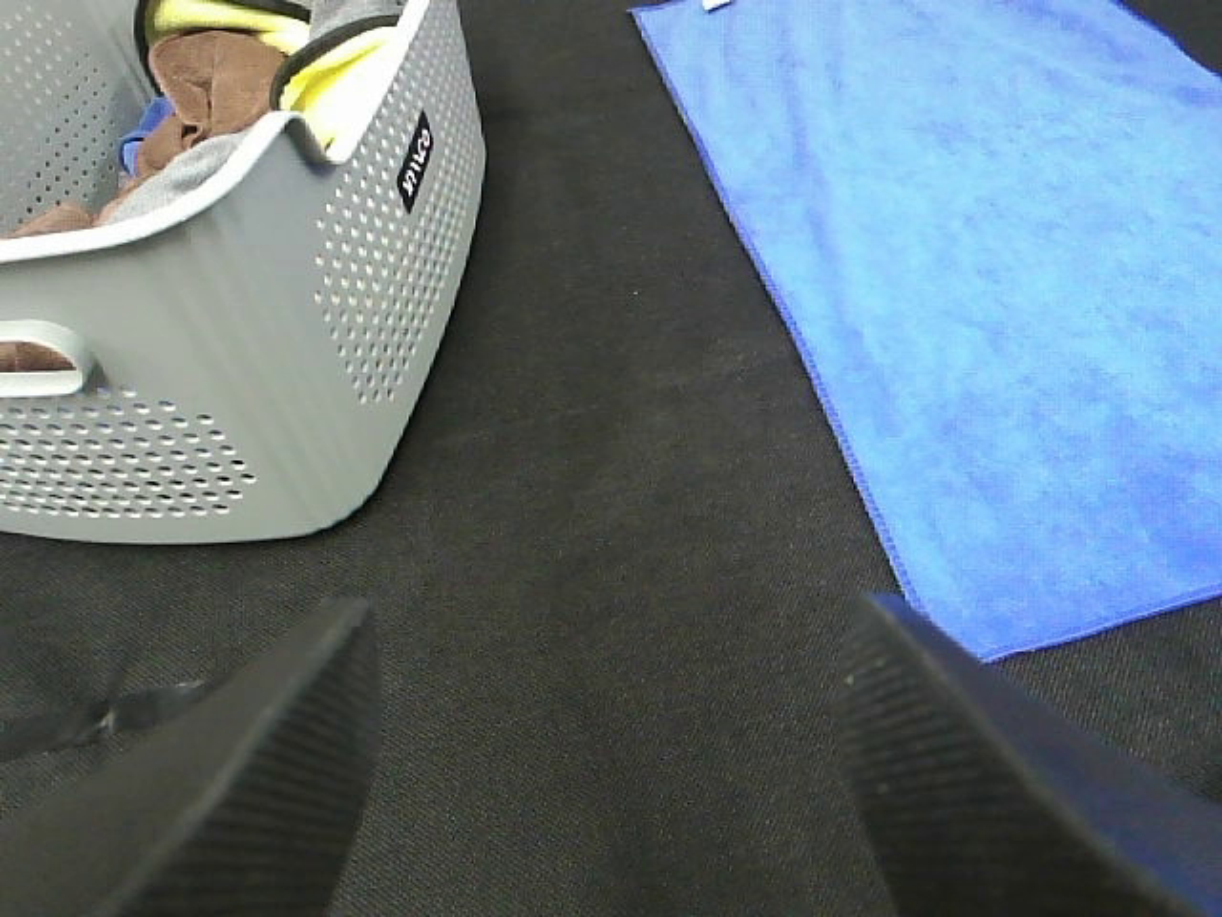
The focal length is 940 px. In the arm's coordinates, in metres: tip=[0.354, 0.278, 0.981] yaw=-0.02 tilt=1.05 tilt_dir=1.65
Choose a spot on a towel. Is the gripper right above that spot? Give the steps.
Towel: pixel (993, 287)
Where the gripper would land: below the picture
Offset right in the picture: about 0.169 m
Offset up in the picture: about 0.316 m
Picture right, in the arm's axes = (cos(yaw), sin(yaw)) = (cos(-0.02), sin(-0.02)) = (1.000, -0.020)
Picture up, in the arm's axes = (-sin(yaw), cos(yaw)) = (0.020, 1.000)
Move = offset right * picture right + offset up * picture up = 0.169 * (1.000, -0.020) + 0.316 * (0.020, 1.000) = (0.175, 0.313) m
New position = tip + move = (0.354, 0.278) + (0.175, 0.313) = (0.529, 0.591) m
Length of the move = sqrt(0.175^2 + 0.313^2) = 0.359 m
Lined up (within 0.02 m)? 0.359 >= 0.02, so no
